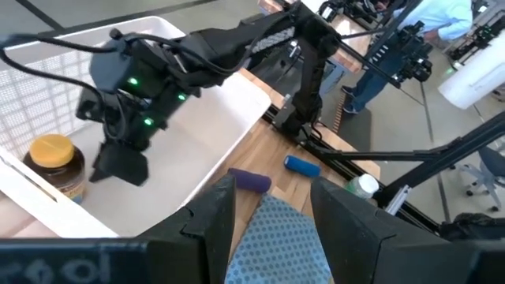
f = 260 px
[request] Please estimate the fingertips' distance from the bottle located at 53,158. Round it.
[reply] About 0.36 m
